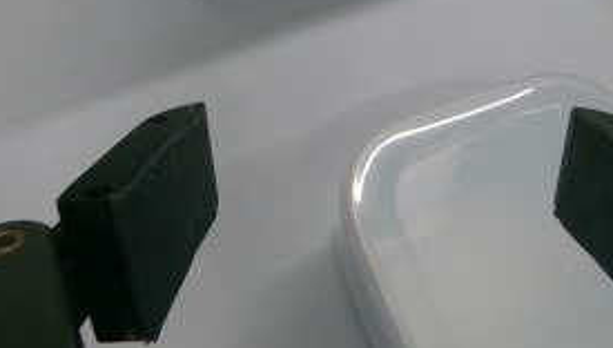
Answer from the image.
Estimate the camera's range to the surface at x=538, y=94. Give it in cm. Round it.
23cm.
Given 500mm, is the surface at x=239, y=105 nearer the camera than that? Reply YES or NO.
YES.
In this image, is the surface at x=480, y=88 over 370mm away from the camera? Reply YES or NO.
NO.
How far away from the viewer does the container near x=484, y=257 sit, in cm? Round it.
20cm.
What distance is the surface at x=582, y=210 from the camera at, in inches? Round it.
4in.
